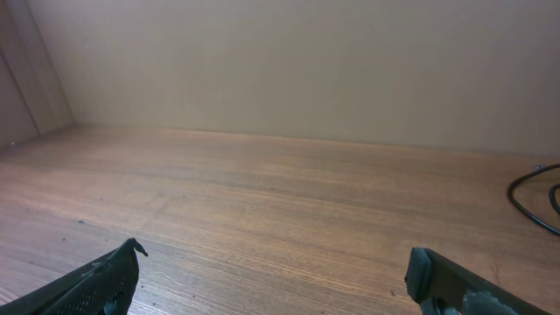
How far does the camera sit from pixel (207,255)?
about 35 cm
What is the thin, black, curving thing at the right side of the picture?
A black cable or cord
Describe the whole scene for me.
A mostly bare brown wooden surface stretches back to a plain, pale wall. Two dark gripper fingers reach in from the bottom corners. Part of a black cord lies on the surface at the right edge.
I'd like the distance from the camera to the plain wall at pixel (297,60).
about 59 cm
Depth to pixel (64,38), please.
about 81 cm
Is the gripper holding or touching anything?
No, the gripper's fingers are spread apart with nothing between them.
